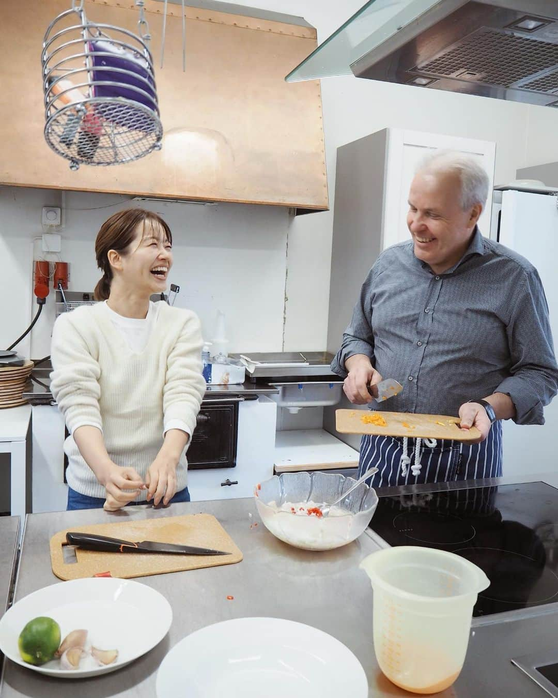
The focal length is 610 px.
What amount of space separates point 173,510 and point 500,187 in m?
2.62

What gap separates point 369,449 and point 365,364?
10.0 inches

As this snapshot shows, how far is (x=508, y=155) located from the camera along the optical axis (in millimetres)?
3818

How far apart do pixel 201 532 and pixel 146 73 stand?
0.78m

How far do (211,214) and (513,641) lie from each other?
2.67 meters

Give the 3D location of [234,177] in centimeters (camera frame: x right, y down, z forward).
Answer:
(-20, -76, 273)

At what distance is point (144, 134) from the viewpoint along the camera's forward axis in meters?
0.92

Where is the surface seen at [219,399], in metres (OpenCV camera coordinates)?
(-0.26, 0.22, 2.69)

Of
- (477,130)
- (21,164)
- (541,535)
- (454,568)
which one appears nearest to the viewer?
(454,568)

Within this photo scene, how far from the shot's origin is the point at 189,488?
2.69 meters

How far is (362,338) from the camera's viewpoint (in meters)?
1.96

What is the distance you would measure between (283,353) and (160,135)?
2.52 metres

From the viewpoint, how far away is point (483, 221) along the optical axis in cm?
305

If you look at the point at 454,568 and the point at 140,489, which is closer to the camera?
the point at 454,568

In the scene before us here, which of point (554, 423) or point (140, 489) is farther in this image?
point (554, 423)

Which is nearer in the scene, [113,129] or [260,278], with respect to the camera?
[113,129]

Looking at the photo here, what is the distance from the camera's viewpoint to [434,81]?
1.25m

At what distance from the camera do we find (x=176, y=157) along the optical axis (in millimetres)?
2645

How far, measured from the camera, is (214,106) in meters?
2.72

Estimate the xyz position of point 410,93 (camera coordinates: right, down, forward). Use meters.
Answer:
(0.75, -1.47, 3.53)

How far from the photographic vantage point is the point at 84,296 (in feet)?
9.76

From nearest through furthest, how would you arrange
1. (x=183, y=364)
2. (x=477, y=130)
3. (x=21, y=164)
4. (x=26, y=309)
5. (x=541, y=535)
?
(x=541, y=535), (x=183, y=364), (x=21, y=164), (x=26, y=309), (x=477, y=130)

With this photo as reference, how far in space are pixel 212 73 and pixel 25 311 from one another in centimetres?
141
